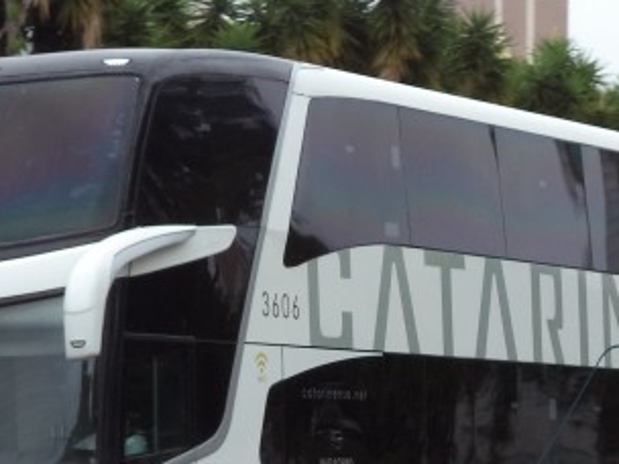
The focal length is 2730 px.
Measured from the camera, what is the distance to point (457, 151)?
1953 cm

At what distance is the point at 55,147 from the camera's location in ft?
53.4

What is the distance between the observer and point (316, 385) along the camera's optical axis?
17724mm

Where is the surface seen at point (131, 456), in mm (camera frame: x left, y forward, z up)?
(1049, 16019, -1325)

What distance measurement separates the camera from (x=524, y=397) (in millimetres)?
20240

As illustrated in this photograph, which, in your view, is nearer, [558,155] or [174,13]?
[558,155]

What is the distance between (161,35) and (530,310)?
21795 mm

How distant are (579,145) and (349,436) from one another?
431 centimetres

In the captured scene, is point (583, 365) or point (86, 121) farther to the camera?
point (583, 365)

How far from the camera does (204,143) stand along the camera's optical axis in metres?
16.8

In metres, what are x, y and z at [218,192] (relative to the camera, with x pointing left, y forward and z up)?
(0.56, 16.80, 0.24)

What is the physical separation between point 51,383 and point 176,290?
1.09 metres

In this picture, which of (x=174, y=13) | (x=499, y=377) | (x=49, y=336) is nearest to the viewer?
(x=49, y=336)

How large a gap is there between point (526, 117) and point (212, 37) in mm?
22237

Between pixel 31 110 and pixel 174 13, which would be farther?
pixel 174 13

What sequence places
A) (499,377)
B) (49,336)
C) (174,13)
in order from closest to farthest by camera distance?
(49,336), (499,377), (174,13)

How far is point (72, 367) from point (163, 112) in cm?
173

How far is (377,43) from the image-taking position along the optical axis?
43.0 m

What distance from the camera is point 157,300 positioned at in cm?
1628

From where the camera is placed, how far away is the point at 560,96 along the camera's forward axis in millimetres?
47797

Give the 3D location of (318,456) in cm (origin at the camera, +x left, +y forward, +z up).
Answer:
(-6, 1778, -147)

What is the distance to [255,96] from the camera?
17283mm

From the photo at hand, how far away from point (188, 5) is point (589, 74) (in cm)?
879
